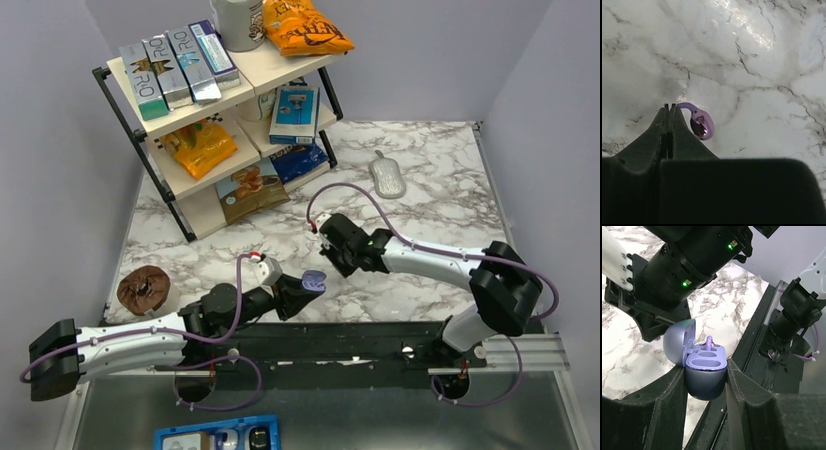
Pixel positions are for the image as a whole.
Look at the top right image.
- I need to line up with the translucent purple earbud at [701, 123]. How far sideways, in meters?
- Roughly 0.021 meters right for the translucent purple earbud at [701, 123].
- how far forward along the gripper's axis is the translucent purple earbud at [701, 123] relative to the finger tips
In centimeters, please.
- About 1.3 centimeters, forward only.
